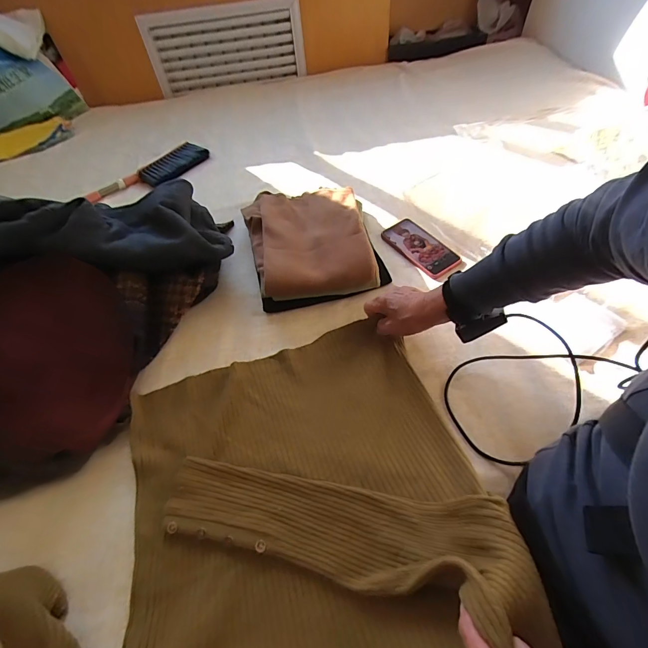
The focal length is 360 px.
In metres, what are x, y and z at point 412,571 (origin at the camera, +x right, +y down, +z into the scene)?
(0.088, 0.245, 0.358)

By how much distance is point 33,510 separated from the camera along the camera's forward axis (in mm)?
466

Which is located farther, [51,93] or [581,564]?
[51,93]

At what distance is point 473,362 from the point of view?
55.9 cm

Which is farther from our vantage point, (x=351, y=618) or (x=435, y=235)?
(x=435, y=235)

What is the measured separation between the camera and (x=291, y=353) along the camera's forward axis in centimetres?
59.8

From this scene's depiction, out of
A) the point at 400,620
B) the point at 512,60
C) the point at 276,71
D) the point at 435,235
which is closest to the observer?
the point at 400,620

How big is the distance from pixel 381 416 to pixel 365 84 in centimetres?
112.7

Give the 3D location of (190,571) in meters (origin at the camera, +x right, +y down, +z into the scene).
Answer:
(-0.149, 0.277, 0.404)

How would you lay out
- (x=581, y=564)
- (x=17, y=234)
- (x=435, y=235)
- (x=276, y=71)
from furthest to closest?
(x=276, y=71) > (x=435, y=235) > (x=17, y=234) > (x=581, y=564)

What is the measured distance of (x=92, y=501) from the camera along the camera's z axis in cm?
47.0

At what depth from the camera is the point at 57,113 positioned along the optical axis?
1139mm

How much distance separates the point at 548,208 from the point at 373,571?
2.995 feet

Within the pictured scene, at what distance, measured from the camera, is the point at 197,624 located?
371 millimetres

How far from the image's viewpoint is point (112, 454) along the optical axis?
1.644 ft

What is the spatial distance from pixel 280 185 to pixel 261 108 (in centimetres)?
42.0

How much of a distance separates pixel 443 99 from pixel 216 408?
110.8 centimetres

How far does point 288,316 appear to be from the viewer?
2.186 ft

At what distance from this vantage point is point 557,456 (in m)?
0.360

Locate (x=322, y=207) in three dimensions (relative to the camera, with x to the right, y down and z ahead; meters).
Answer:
(-0.004, -0.242, 0.748)

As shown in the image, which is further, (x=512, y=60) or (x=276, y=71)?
(x=276, y=71)

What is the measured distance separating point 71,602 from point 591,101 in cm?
140.9

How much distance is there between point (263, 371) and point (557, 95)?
42.44 inches
